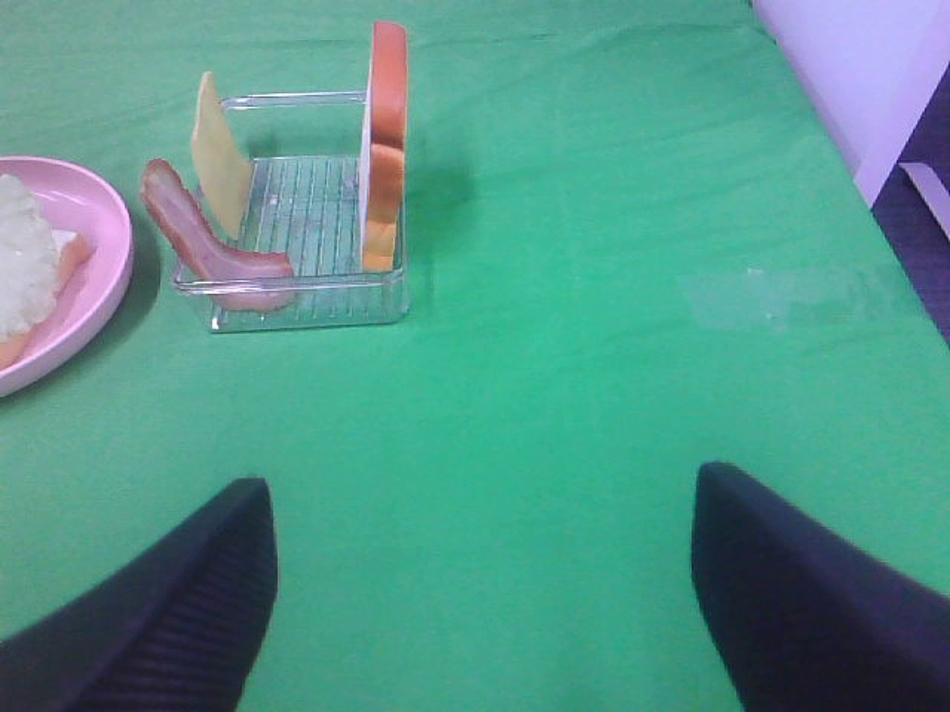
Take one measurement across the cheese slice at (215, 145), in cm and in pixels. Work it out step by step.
Physical size ~ 8.8 cm
Edge pixels: (198, 92), (241, 222)
Size in the image = sqrt((241 - 198)**2 + (222 - 92)**2) = 137 px
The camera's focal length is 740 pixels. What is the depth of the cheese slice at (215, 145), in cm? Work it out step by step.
Distance from the camera = focal length * physical size / size in the image = 740 * 8.8 / 137 = 47.5 cm
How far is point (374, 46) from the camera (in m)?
0.43
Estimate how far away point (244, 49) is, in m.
0.67
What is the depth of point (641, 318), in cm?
46.9
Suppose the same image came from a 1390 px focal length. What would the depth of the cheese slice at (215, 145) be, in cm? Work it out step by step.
Distance from the camera = focal length * physical size / size in the image = 1390 * 8.8 / 137 = 89.3 cm
